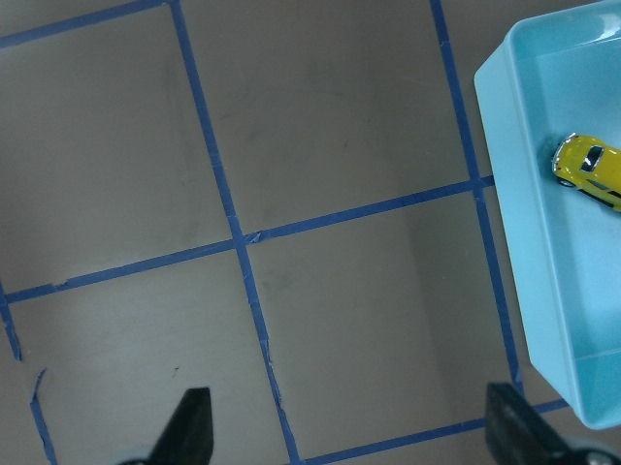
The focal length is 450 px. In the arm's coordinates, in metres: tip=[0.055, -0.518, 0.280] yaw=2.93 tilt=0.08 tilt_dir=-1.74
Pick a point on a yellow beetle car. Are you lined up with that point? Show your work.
Yellow beetle car: pixel (585, 164)
Going straight down, the gripper lands at: (327, 281)
Offset right in the picture ≈ 0.232 m
Offset up in the picture ≈ 0.104 m
Picture right, in the arm's axes = (cos(yaw), sin(yaw)) = (cos(2.93), sin(2.93)) = (-0.978, 0.210)
Picture up, in the arm's axes = (-sin(yaw), cos(yaw)) = (-0.210, -0.978)
Move = offset right · picture right + offset up · picture up = 0.232 · (-0.978, 0.210) + 0.104 · (-0.210, -0.978) = (-0.249, -0.053) m
Goal = tip + move = (0.055, -0.518) + (-0.249, -0.053) = (-0.194, -0.571) m
Length of the move = √((-0.249)² + (-0.053)²) = 0.255 m
Lined up (within 0.02 m)? 0.255 ≥ 0.02, so no
